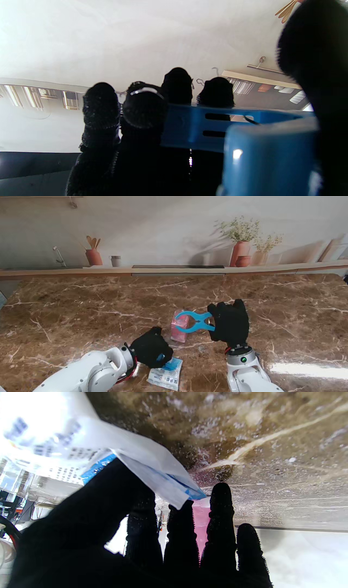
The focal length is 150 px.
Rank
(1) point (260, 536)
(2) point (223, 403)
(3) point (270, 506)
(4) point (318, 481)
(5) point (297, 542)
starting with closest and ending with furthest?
(2) point (223, 403)
(4) point (318, 481)
(3) point (270, 506)
(5) point (297, 542)
(1) point (260, 536)

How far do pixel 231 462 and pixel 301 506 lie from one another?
0.149 m

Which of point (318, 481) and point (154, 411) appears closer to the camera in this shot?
point (154, 411)

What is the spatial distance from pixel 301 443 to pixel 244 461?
3.0cm

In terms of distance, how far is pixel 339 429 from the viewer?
0.060 meters

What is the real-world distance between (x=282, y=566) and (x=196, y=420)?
1.958ft

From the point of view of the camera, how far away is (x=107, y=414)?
0.072 metres

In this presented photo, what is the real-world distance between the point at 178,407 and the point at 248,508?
0.711 feet

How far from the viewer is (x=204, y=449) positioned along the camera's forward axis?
0.089 m

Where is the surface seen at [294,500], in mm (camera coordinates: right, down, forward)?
(134, 12, 162)

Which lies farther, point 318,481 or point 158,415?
point 318,481

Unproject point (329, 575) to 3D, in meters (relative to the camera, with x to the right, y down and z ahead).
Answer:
(0.420, 0.231, 0.382)

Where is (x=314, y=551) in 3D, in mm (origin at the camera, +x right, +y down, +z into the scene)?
(411, 179, 419)

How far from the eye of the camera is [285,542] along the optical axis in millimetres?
479

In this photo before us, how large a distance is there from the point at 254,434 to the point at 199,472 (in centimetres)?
5.5

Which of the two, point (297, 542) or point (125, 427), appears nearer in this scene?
point (125, 427)

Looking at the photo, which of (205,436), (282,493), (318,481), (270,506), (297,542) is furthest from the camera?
(297,542)

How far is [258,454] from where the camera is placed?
0.086 m

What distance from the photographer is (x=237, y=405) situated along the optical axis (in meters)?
0.058

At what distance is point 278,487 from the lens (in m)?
0.129

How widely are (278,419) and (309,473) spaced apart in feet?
0.216

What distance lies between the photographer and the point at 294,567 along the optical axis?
446 mm

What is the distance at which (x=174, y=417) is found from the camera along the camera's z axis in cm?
6.8
